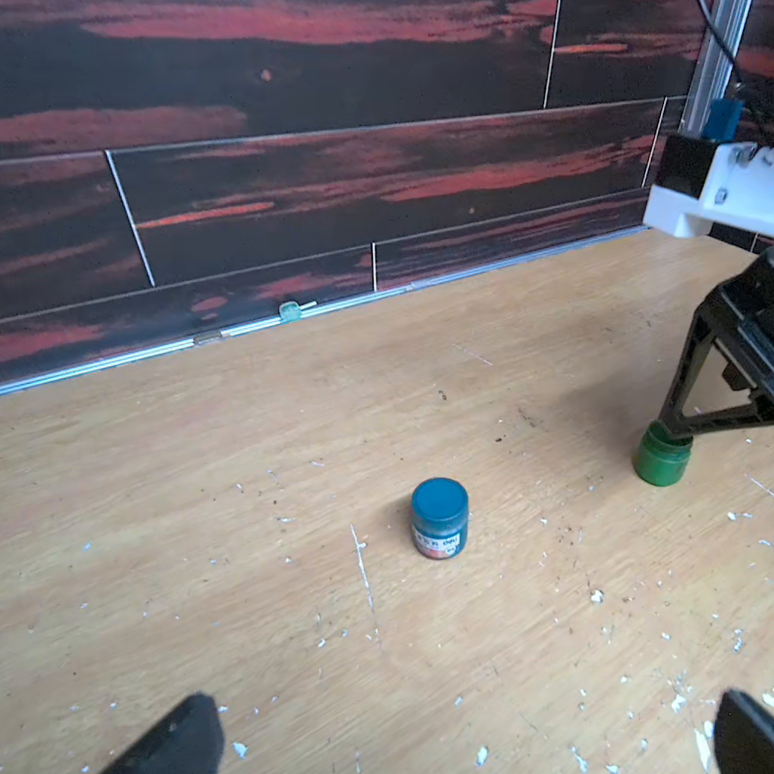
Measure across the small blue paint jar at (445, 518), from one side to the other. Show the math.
Physical size ≈ 3.2 cm
Opposite edges: (411, 518), (468, 518)
Size in pixels = 468 − 411 = 57 px
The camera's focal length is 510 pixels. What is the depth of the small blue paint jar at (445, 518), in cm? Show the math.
Depth = focal length × physical size / size in pixels = 510 × 3.2 / 57 = 28.6 cm
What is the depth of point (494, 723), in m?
0.237
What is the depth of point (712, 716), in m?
0.242
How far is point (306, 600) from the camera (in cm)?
28.1
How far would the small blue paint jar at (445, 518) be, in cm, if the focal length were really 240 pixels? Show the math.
Depth = focal length × physical size / size in pixels = 240 × 3.2 / 57 = 13.5 cm
